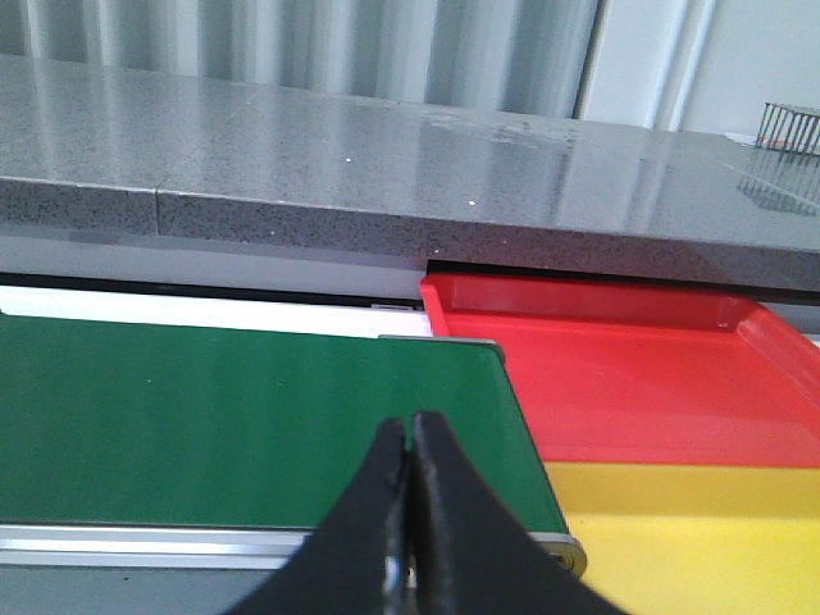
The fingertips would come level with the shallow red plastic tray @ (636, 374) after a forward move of 35.8 centimetres.
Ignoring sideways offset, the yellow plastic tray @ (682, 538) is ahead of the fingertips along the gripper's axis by 18.8 centimetres.
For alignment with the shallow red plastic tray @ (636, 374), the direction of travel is right.
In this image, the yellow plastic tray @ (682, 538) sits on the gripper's right.
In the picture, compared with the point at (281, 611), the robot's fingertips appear higher.
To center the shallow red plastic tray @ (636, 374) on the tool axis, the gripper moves 17.9 centimetres right and 17.0 centimetres down.
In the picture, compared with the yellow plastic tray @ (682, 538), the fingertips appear higher.
